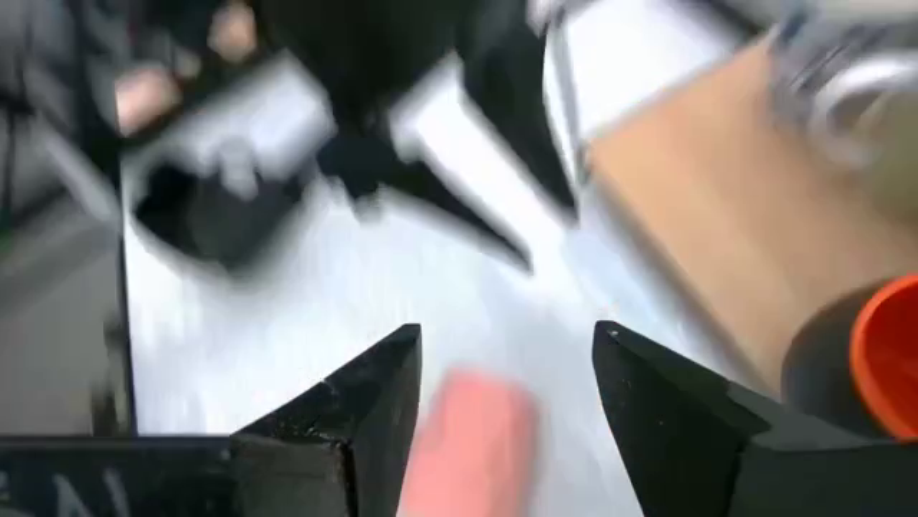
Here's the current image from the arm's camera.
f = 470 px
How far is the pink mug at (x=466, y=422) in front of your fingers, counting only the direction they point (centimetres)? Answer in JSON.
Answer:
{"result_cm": 20.3}
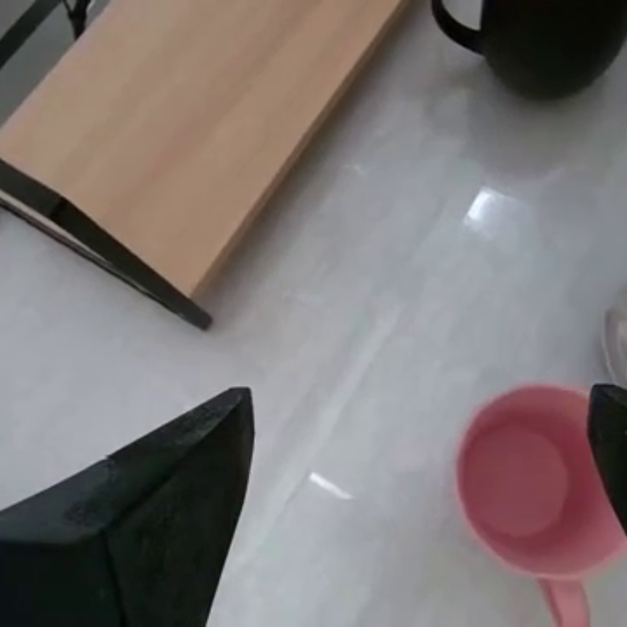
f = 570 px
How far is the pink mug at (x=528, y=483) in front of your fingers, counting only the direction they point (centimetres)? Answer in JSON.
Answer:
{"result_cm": 18.8}
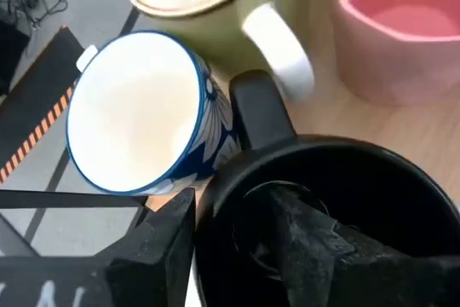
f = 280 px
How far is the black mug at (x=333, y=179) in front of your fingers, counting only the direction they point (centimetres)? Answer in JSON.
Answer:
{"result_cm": 1.5}
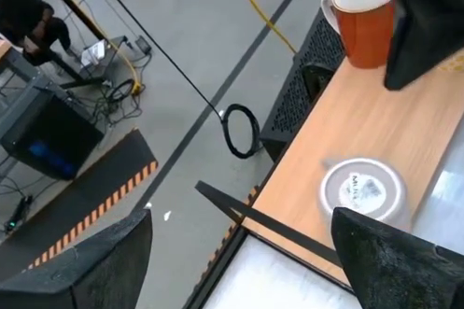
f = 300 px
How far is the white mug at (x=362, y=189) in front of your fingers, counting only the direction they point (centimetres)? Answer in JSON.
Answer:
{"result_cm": 19.7}
